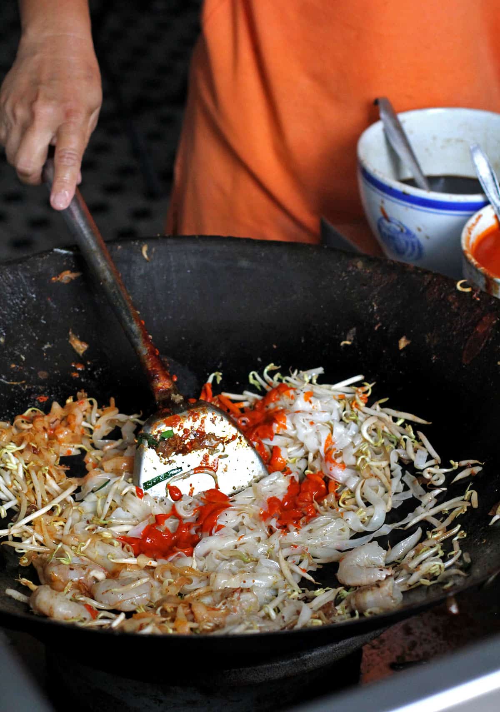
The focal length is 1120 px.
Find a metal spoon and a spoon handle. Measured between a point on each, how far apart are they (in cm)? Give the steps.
Metal spoon: pixel (177, 421), depth: about 92.7 cm
Spoon handle: pixel (115, 291), depth: about 93.4 cm
Difference in the image plane: about 12.0 cm
Depth difference = 93.4 - 92.7 = 0.7 cm
Straight-line distance = sqrt(difference in the image plane^2 + depth difference^2) = sqrt(12.0^2 + 0.7^2) = 12.0 cm
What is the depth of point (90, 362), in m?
1.002
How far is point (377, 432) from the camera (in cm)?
97.7
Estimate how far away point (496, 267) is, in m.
0.922
